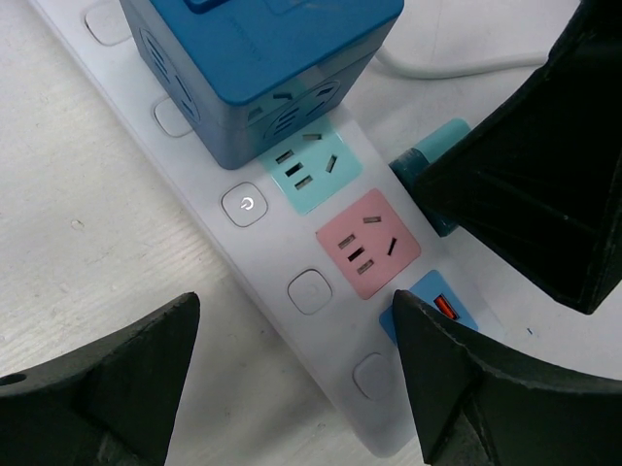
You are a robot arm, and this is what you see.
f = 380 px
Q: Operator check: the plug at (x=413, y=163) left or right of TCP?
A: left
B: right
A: B
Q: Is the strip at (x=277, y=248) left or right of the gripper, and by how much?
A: left 0.7 centimetres
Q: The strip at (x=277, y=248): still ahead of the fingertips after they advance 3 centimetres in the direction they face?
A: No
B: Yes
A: A
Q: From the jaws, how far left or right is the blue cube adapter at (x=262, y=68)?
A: left 0.5 centimetres
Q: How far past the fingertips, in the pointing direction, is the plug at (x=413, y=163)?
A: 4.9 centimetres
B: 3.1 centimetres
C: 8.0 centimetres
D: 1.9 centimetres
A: A
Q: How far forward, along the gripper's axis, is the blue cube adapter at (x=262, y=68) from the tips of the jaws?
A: 0.8 centimetres
